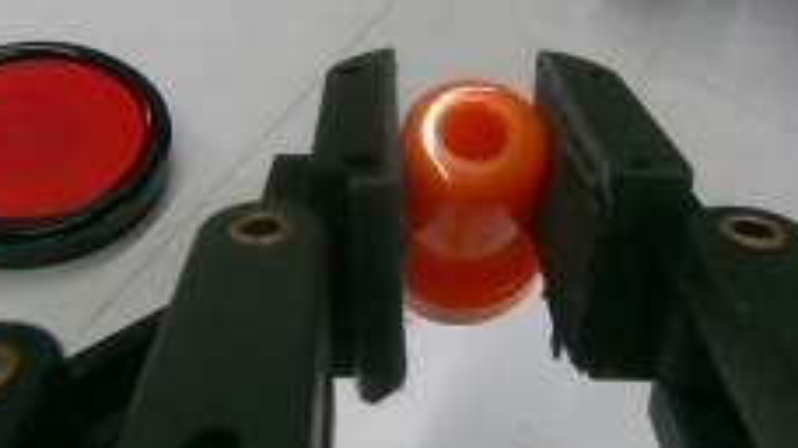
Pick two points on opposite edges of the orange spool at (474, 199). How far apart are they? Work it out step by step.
Physical size ≈ 3.3 cm
Opposite edges: (474, 82), (474, 320)
Apparent size = 320 - 82 = 238 px
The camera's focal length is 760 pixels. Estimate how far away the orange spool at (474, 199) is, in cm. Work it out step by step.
Distance = focal length * physical size / apparent size = 760 * 3.3 / 238 = 10.5 cm
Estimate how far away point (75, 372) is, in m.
0.070
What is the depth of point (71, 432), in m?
0.063
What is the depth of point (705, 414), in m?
0.077
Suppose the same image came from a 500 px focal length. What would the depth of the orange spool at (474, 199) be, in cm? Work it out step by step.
Distance = focal length * physical size / apparent size = 500 * 3.3 / 238 = 6.9 cm
